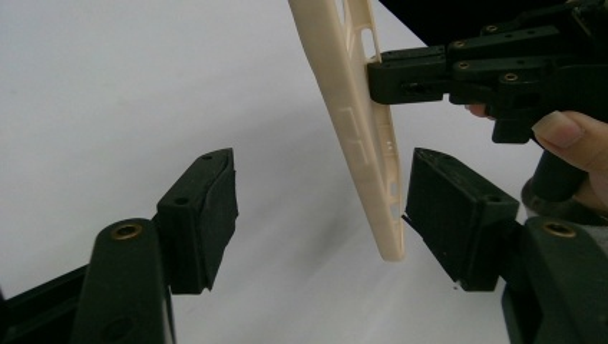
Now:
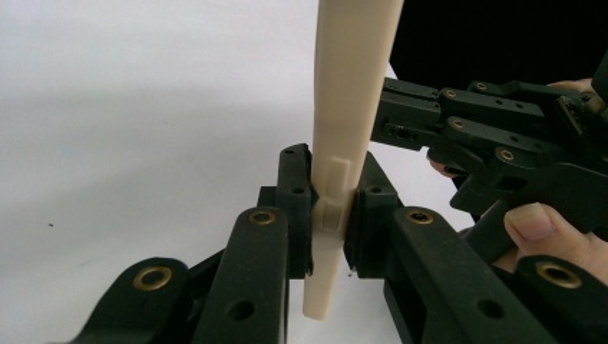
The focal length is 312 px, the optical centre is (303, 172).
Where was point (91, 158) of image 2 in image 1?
hidden
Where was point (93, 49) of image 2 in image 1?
[153, 140]
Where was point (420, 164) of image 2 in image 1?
[479, 129]
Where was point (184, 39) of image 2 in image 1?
[216, 102]
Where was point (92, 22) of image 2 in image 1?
[147, 119]
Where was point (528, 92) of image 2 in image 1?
moved
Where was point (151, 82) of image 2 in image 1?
[200, 149]
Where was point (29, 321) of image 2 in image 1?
out of view
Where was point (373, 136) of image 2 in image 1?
moved
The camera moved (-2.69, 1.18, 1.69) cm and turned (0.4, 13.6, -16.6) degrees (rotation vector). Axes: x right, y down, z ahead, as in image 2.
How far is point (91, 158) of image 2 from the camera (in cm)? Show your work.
Match in image 1: hidden, so can't triangulate
Depth ≈ 15.9 cm
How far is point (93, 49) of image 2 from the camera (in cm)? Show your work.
Match in image 1: (153, 140)
Lens distortion: small
With the camera's turn undone = (153, 140) rotated by (-0.4, -13.6, 16.6) degrees = (68, 78)
Shift in y = 78 - 49 = 29 px
Pixels from centre = 78 - 172 = -94 px
Depth = (focal length · move down - pixels from centre · move ahead) / shift = (312 · 1.18 - (-94) · 1.69) / 29 = (368.16 - (-158.86)) / 29 = 527.02 / 29 = 18.2 cm
